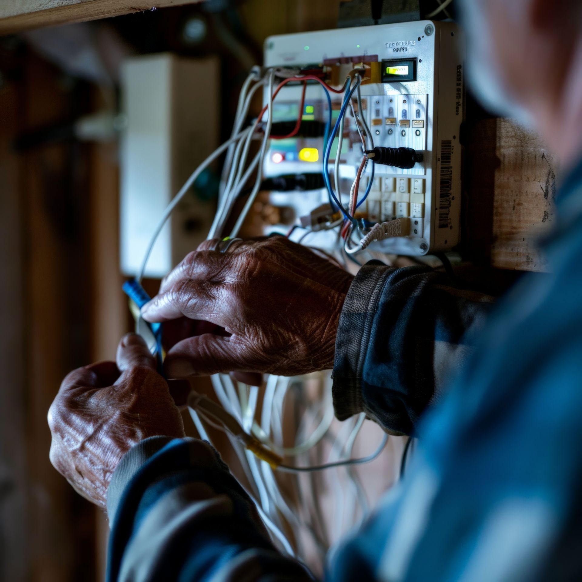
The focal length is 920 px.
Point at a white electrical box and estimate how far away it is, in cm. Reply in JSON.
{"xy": [392, 120], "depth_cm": 85.7}
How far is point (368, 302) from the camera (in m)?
0.793
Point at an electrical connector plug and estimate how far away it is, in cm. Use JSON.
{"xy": [294, 182], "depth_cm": 95.4}
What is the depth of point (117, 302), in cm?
127.8
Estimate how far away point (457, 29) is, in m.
0.837
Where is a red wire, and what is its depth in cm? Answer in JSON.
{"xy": [297, 80], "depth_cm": 89.5}
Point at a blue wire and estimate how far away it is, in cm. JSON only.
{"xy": [329, 153], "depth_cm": 87.7}
